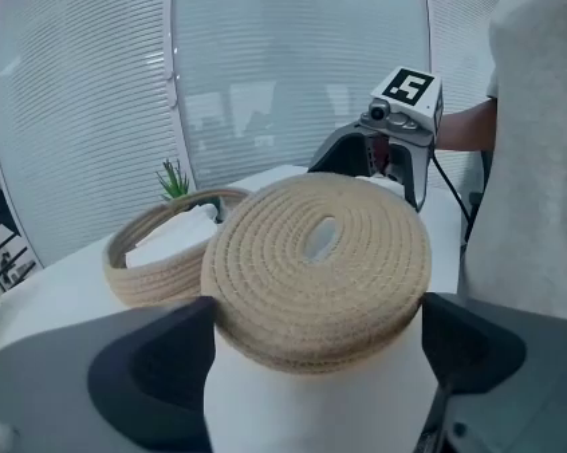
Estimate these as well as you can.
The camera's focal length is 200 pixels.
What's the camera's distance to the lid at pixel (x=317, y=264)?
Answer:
The lid at pixel (x=317, y=264) sits about 115 millimetres away.
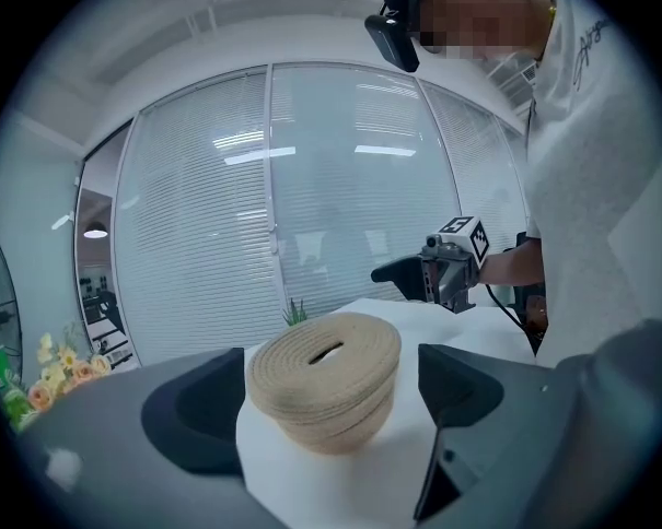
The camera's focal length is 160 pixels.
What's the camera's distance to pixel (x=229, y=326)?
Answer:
Pixel (x=229, y=326) sits about 702 millimetres away.
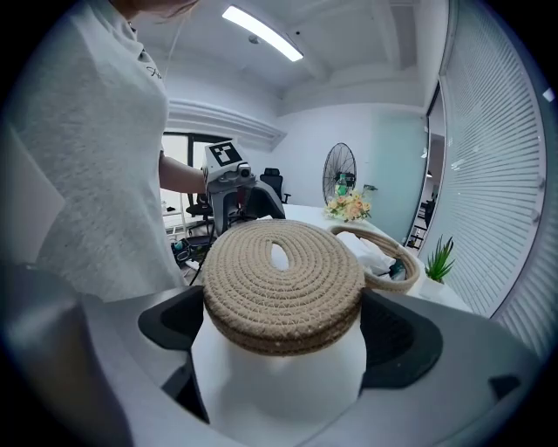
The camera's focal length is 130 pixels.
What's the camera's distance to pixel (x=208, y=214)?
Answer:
Pixel (x=208, y=214) sits about 2085 millimetres away.
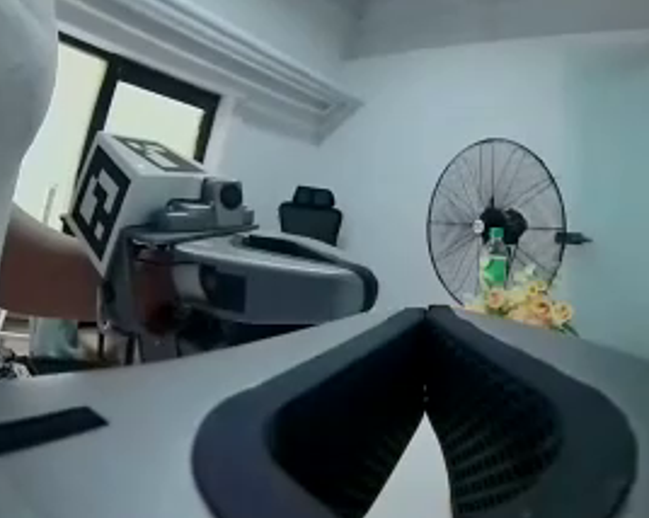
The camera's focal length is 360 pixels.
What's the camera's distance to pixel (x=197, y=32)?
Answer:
Pixel (x=197, y=32) sits about 2154 millimetres away.
